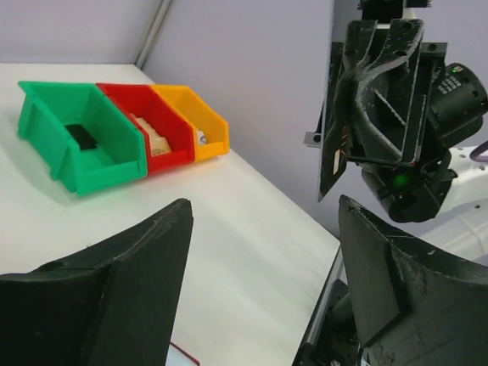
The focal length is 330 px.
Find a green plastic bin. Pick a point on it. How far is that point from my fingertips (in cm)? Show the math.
Where the fingertips would meet: pixel (263, 205), depth ≈ 14.9 cm
Green plastic bin: pixel (92, 147), depth ≈ 55.4 cm
Ahead = object depth - fingertip depth = 55.4 - 14.9 = 40.5 cm
Right of the fingertips ≈ -28.6 cm
Down from the fingertips ≈ -4.5 cm
Distance = sqrt(ahead^2 + right^2 + down^2) = sqrt(40.5^2 + (-28.6)^2 + (-4.5)^2) = 49.8 cm
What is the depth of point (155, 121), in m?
0.672
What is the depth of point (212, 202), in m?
0.631
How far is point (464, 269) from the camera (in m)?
0.069
